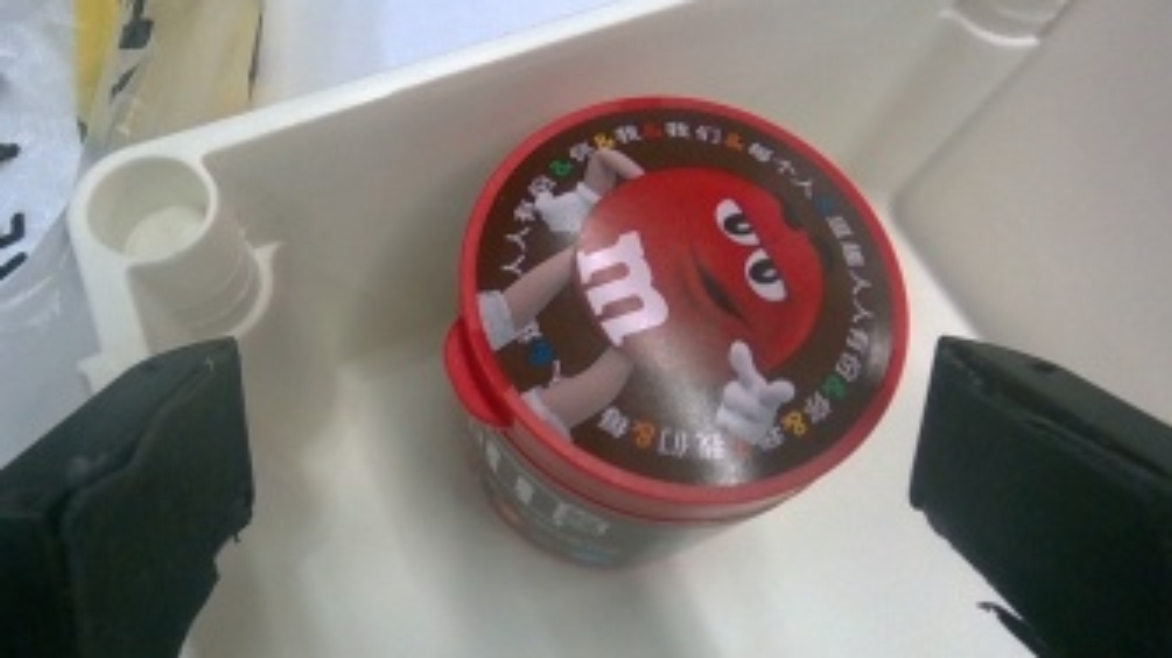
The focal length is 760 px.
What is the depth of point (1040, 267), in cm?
17.7
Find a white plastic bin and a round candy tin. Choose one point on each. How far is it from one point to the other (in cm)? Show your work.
White plastic bin: pixel (1040, 131), depth ≈ 16.7 cm
Round candy tin: pixel (680, 334), depth ≈ 10.2 cm
Gap across the image ≈ 10.4 cm
Depth gap = 16.7 - 10.2 = 6.5 cm
Straight-line distance = sqrt(gap across the image^2 + depth gap^2) = sqrt(10.4^2 + 6.5^2) = 12.3 cm
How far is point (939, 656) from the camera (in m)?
0.161
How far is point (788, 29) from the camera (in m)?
0.141
